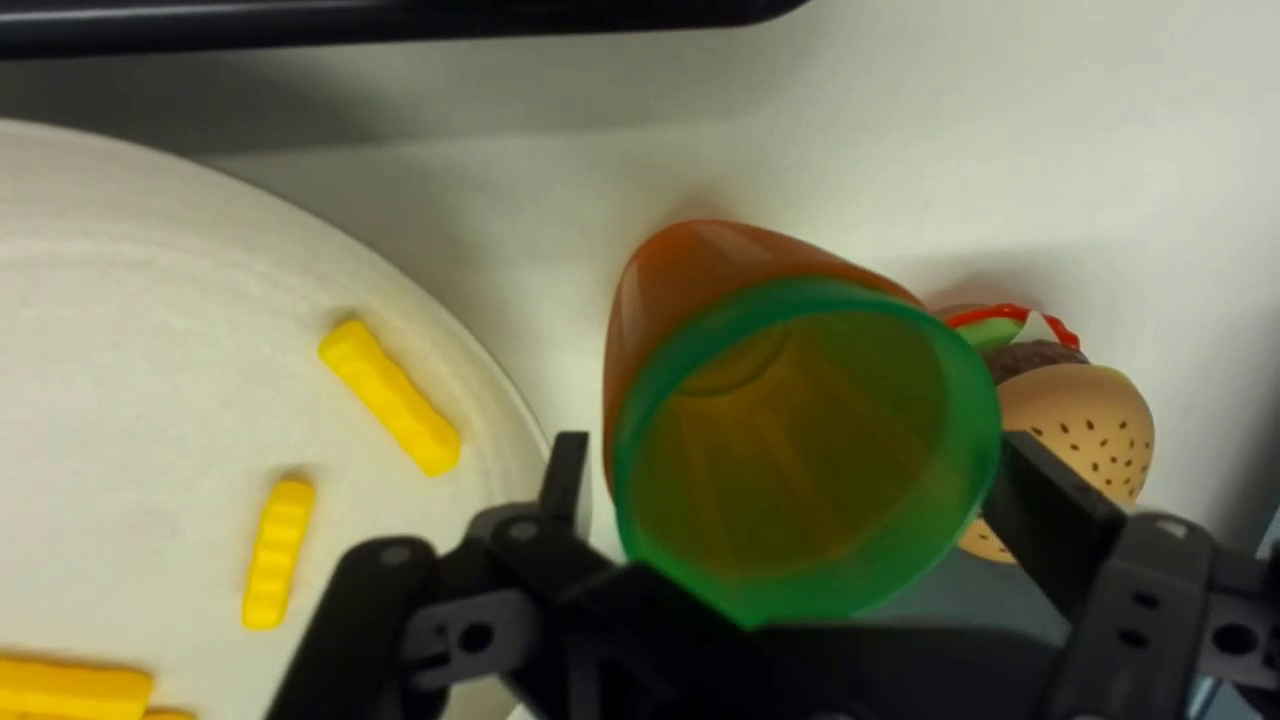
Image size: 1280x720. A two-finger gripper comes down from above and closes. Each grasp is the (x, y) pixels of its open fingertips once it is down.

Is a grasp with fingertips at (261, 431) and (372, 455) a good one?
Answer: No

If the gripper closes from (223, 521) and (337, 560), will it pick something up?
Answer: Yes

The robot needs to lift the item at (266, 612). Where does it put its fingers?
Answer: [[218, 538], [336, 558]]

